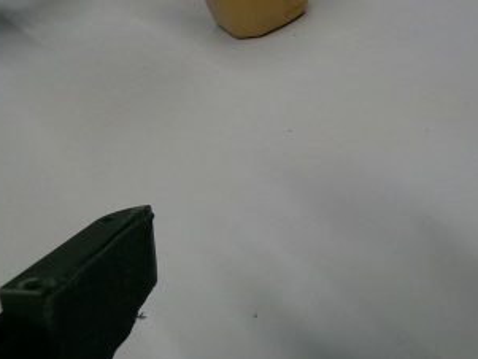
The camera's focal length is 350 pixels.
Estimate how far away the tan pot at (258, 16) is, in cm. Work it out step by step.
Actual span ~ 6.5 cm
Edge pixels: (215, 19), (294, 19)
Apparent span = 294 - 215 = 79 px
Depth = focal length * actual span / apparent span = 350 * 6.5 / 79 = 28.8 cm
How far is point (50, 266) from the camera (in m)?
0.06
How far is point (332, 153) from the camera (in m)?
0.19
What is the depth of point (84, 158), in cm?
22.5
